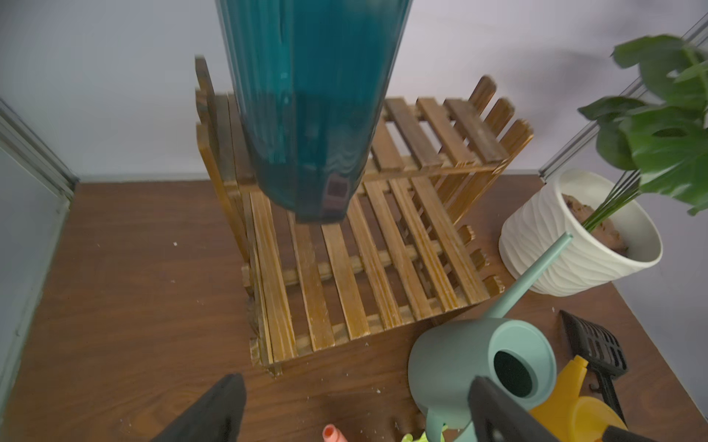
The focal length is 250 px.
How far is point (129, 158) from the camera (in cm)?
46.0
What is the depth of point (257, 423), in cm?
34.0
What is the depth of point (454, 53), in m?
0.433
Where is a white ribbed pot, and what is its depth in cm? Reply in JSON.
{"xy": [588, 264], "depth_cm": 42.6}
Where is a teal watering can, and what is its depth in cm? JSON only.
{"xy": [495, 347], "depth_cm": 29.6}
